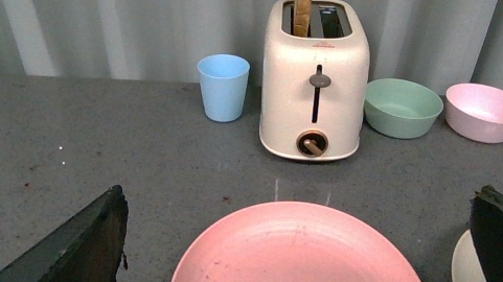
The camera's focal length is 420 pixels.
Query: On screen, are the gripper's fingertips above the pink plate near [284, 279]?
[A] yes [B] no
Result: [A] yes
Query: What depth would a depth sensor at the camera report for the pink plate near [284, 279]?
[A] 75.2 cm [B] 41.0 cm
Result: [B] 41.0 cm
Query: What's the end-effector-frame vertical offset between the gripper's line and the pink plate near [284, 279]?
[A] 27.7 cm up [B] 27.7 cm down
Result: [B] 27.7 cm down
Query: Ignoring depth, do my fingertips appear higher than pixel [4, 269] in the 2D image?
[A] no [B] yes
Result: [B] yes
